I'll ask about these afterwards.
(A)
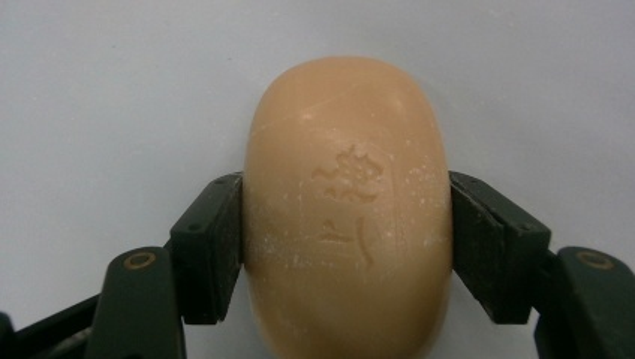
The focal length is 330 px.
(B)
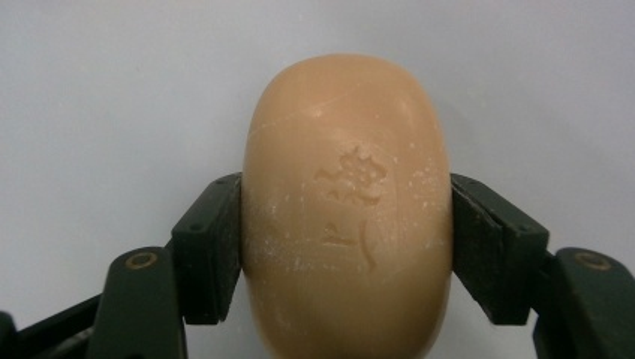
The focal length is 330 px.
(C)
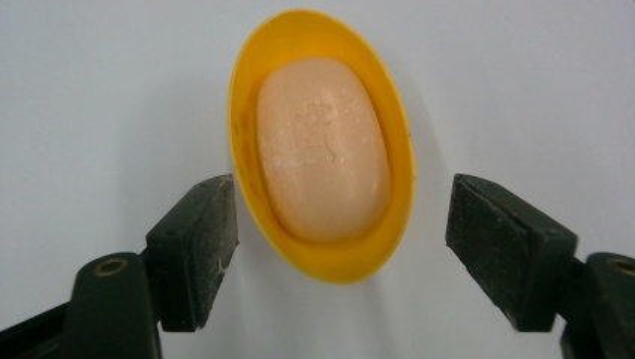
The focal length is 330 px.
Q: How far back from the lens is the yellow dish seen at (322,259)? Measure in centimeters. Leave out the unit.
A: 14
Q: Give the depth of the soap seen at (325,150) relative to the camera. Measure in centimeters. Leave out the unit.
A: 14
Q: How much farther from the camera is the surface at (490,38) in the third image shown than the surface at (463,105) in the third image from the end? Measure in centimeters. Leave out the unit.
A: 11
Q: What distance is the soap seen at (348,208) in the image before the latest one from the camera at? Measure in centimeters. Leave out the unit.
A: 7
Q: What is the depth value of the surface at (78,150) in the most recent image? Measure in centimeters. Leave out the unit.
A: 20
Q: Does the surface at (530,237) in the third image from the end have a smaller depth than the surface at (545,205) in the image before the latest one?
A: yes
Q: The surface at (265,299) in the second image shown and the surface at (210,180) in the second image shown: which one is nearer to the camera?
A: surface at (265,299) in the second image shown
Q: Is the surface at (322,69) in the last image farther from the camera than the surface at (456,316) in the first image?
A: yes
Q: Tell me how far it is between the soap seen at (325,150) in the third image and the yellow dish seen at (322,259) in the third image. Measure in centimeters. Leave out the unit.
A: 5
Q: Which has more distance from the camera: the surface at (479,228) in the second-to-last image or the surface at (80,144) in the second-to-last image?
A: surface at (80,144) in the second-to-last image
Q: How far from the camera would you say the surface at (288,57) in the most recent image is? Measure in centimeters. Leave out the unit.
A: 17
